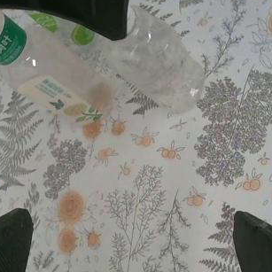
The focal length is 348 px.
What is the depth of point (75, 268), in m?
0.418
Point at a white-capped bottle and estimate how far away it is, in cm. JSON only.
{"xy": [17, 49], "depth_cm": 31.7}
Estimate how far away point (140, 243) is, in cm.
38.6
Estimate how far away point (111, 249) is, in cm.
40.2
